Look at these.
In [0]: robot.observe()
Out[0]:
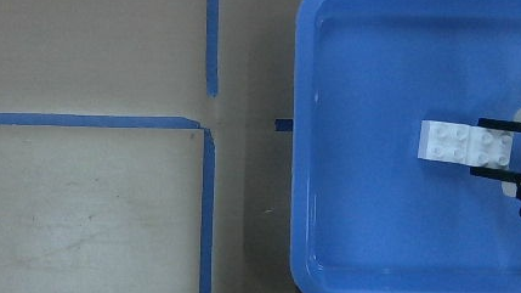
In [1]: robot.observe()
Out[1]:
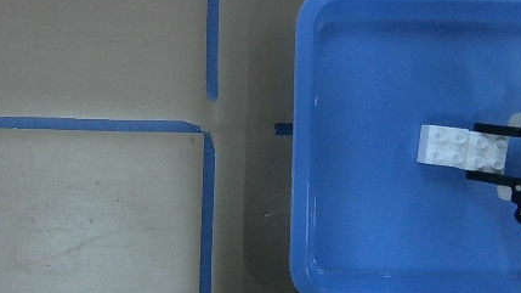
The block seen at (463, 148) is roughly 33 mm across.
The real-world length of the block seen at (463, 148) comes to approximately 69 mm.
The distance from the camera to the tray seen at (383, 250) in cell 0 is 484 mm.
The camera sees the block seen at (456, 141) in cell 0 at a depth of 459 mm.
